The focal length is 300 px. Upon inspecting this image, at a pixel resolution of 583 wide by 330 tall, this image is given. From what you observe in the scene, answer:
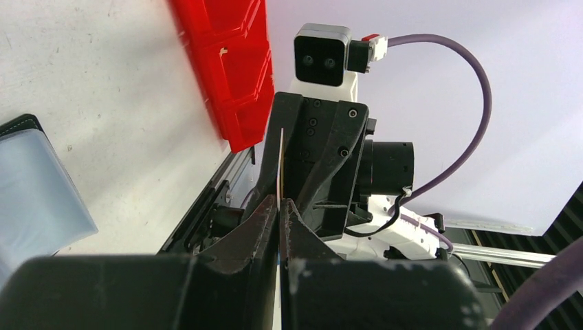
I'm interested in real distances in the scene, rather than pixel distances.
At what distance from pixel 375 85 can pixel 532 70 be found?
340mm

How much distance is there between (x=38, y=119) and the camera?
0.724 feet

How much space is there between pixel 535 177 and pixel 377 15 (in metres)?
0.650

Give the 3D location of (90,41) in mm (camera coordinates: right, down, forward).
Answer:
(-177, -113, 260)

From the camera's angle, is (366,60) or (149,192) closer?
(366,60)

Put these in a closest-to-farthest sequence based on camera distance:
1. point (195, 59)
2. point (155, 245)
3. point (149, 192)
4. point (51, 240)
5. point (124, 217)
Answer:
point (51, 240) < point (124, 217) < point (149, 192) < point (155, 245) < point (195, 59)

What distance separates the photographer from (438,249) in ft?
1.542

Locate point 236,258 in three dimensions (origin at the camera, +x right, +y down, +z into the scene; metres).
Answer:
(-0.013, 0.022, 0.074)

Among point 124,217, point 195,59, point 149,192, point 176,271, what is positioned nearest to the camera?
point 176,271

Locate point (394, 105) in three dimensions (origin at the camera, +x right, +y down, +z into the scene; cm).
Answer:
(25.2, -15.2, 71.2)

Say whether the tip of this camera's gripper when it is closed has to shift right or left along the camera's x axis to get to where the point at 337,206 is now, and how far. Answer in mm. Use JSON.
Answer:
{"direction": "right", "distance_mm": 40}

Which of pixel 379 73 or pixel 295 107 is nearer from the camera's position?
pixel 295 107

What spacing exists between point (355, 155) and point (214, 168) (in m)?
0.413

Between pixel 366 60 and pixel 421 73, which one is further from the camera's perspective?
pixel 421 73

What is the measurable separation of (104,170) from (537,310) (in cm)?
33.1

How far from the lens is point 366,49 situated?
9.06 inches

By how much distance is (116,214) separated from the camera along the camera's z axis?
1.037 feet

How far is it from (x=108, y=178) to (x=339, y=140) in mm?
238

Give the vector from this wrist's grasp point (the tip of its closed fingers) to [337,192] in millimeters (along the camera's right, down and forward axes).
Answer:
(41, 1, 76)

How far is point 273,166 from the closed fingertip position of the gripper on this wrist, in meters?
0.049

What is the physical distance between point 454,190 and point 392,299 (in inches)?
38.48

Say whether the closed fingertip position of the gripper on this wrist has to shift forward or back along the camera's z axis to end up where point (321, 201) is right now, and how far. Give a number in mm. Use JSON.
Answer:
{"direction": "forward", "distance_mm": 64}

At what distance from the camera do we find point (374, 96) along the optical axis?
706mm

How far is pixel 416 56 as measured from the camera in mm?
644

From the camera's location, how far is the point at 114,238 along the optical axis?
0.317 meters

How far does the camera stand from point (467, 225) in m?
0.946

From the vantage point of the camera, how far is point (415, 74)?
0.665 meters
